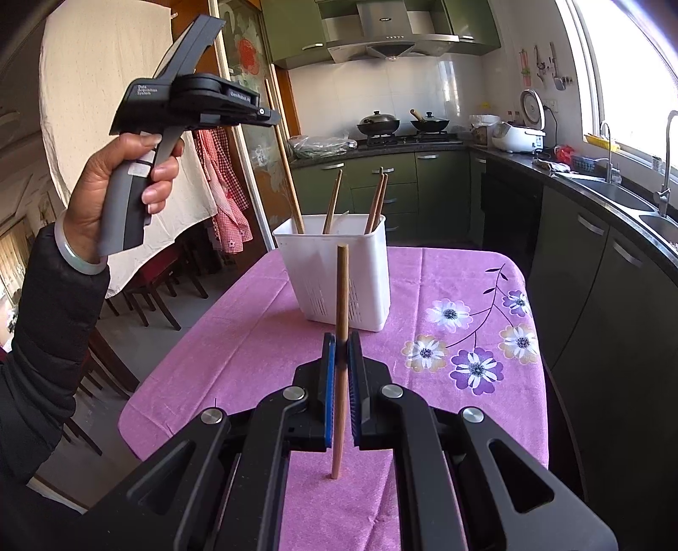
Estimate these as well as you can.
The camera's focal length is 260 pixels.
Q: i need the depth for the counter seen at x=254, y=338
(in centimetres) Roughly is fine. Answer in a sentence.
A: I'd estimate 41 cm.
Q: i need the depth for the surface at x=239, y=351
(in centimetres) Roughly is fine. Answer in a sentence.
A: I'd estimate 39 cm.
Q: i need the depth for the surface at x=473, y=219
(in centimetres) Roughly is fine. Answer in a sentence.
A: I'd estimate 168 cm.
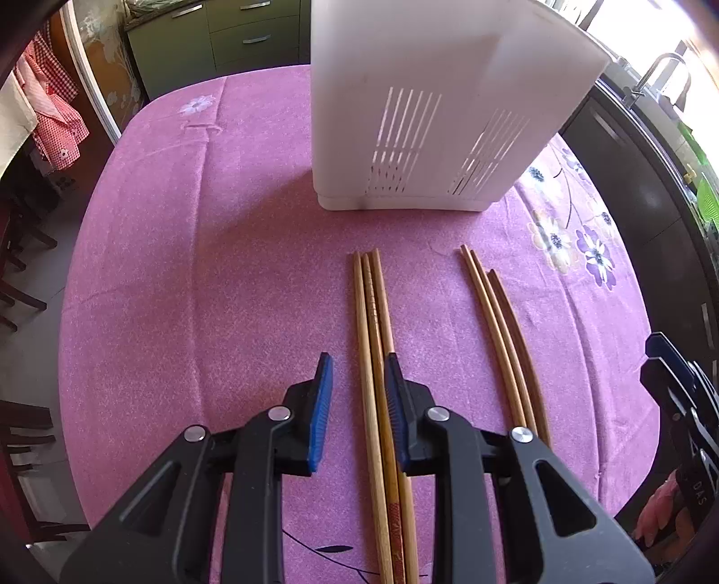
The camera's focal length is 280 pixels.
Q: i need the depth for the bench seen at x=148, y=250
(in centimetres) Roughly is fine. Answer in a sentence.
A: I'd estimate 15 cm.
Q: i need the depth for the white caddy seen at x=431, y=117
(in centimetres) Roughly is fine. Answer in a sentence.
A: I'd estimate 11 cm.
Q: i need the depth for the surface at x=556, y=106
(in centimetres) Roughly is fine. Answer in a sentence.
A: I'd estimate 9 cm.
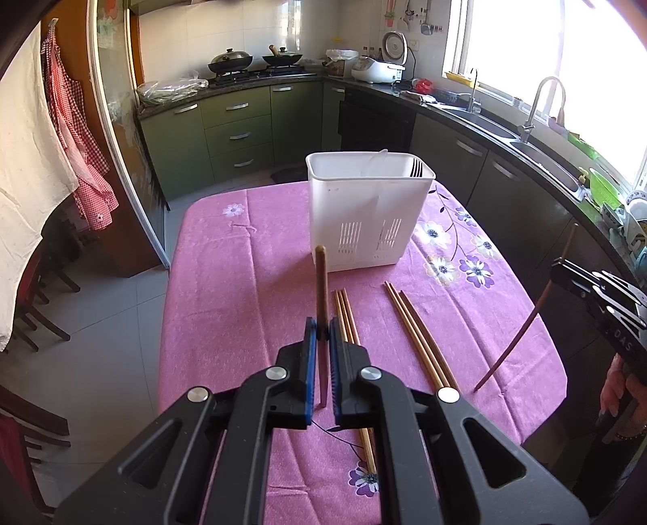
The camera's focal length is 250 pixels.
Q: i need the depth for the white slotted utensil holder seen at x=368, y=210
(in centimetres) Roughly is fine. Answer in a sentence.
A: I'd estimate 27 cm.
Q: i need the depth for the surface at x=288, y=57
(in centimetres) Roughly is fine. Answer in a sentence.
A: I'd estimate 132 cm.
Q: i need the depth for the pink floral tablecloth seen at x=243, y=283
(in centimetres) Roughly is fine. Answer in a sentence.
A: I'd estimate 34 cm.
